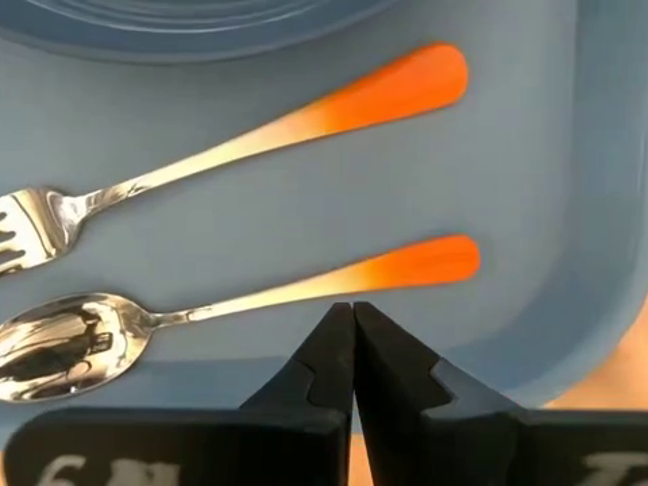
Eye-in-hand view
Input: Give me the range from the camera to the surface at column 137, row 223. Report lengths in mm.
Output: 142
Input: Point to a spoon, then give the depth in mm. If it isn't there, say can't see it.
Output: column 209, row 309, 150 mm
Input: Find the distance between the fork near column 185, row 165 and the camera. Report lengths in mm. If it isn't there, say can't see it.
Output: 140
